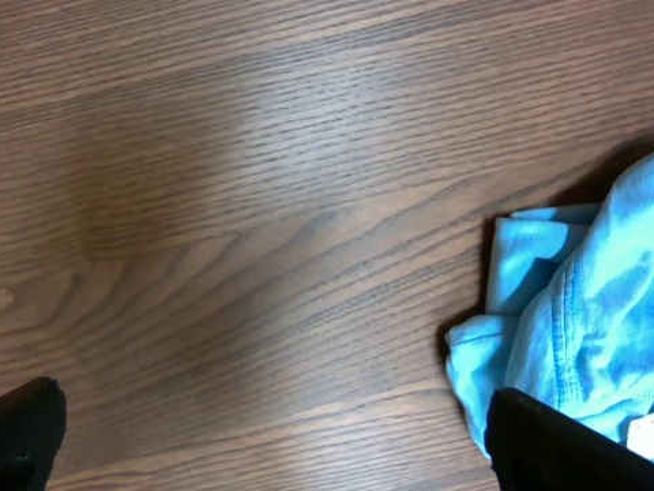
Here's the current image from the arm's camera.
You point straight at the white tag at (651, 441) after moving 23 cm to the right and 16 cm down.
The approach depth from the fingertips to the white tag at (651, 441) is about 12 cm.
